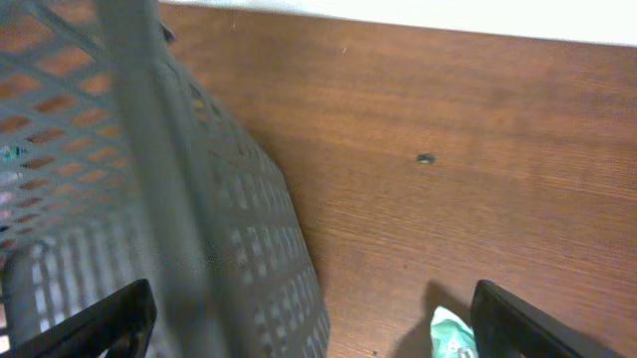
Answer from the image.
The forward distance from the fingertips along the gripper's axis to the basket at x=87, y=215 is 24 centimetres.
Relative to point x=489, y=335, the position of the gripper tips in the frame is higher.
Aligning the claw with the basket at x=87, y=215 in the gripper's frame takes 26 centimetres left and 12 centimetres down.
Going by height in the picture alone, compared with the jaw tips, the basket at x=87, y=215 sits higher.
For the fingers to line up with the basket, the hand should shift 26 centimetres left.
